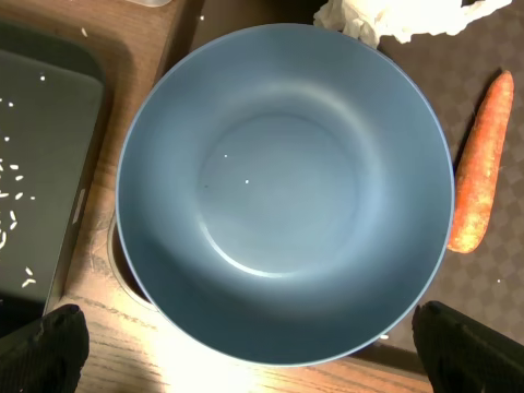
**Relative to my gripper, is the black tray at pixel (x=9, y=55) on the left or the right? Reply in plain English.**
To bring the tool in line with the black tray at pixel (x=9, y=55), nudge it left.

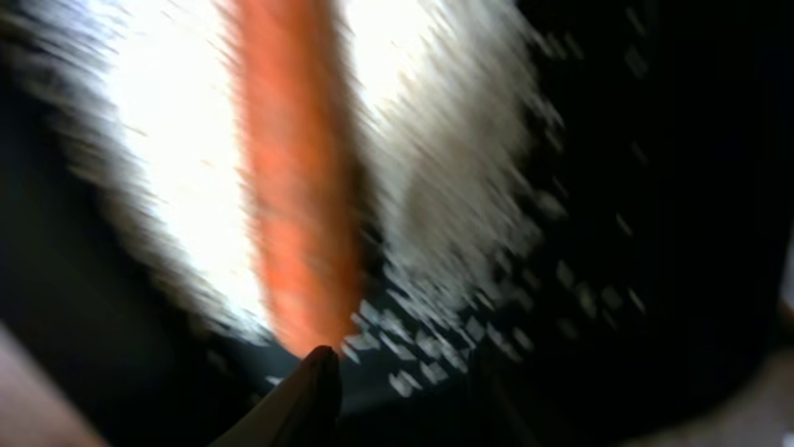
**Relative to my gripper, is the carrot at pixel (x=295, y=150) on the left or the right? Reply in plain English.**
To bring the tool in line with the carrot at pixel (x=295, y=150), nudge it left.

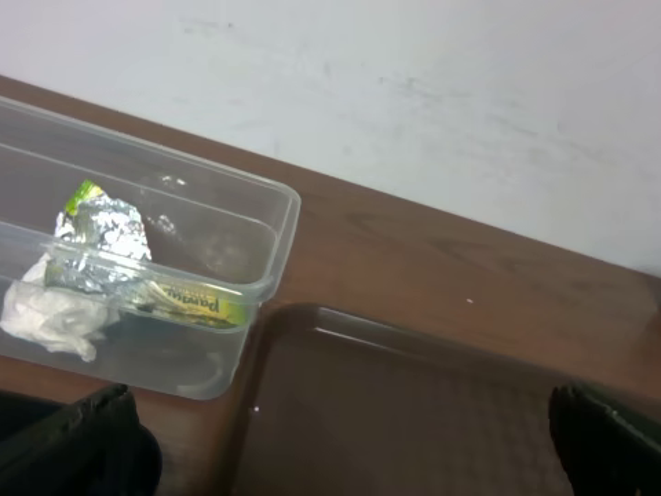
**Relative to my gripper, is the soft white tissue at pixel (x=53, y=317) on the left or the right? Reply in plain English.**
To bring the tool in line with the soft white tissue at pixel (x=53, y=317), nudge it left.

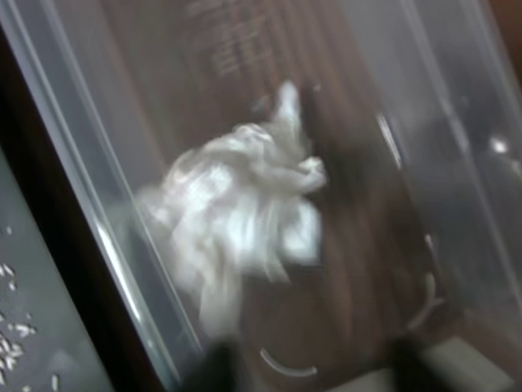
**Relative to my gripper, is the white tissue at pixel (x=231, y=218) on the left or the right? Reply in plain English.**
To bring the tool in line with the white tissue at pixel (x=231, y=218), nudge it left.

